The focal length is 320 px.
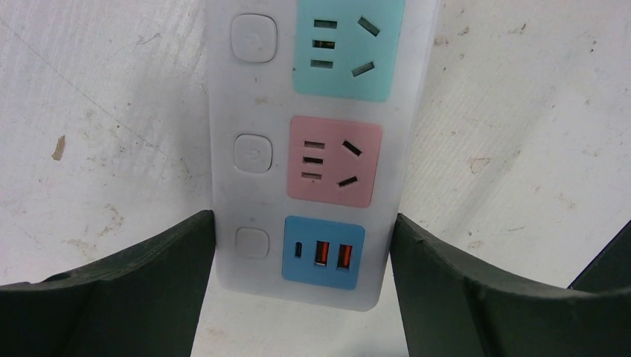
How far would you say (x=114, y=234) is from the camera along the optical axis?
0.164 meters

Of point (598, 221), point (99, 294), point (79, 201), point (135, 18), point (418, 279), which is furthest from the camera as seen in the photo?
point (598, 221)

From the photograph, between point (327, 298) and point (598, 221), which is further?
point (598, 221)

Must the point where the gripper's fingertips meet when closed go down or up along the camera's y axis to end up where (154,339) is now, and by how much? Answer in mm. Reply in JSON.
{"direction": "down", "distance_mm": 28}

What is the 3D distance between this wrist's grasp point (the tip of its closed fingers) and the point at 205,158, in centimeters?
5.6

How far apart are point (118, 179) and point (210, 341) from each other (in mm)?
119

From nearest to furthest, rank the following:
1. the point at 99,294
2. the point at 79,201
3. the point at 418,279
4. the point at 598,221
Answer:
the point at 99,294 → the point at 418,279 → the point at 79,201 → the point at 598,221

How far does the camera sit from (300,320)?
21.3 cm

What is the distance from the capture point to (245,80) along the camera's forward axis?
11.6 cm

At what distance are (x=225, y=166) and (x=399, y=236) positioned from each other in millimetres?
75

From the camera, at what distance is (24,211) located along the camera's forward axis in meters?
0.150

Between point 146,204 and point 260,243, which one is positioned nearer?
point 260,243

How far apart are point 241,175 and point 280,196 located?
1.8 centimetres

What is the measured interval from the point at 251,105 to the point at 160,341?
0.271 feet

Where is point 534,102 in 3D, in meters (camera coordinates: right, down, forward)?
(0.124, -0.045, 0.178)

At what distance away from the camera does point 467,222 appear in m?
0.205

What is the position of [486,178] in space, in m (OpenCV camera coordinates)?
(0.104, -0.002, 0.193)

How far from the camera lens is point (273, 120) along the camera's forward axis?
0.121m

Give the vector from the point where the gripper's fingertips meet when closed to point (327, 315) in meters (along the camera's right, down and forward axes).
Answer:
(0.015, 0.073, 0.066)

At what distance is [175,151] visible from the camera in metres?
0.153

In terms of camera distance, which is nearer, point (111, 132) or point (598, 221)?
point (111, 132)

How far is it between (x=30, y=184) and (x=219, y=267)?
0.095 meters

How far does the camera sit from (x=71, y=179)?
0.488 feet

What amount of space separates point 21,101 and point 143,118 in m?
0.047

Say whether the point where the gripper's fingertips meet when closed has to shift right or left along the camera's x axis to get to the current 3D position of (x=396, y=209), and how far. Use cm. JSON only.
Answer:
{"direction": "right", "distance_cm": 3.9}

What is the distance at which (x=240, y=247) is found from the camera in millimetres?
142

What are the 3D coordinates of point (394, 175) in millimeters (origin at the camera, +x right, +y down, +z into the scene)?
(31, -3, 122)
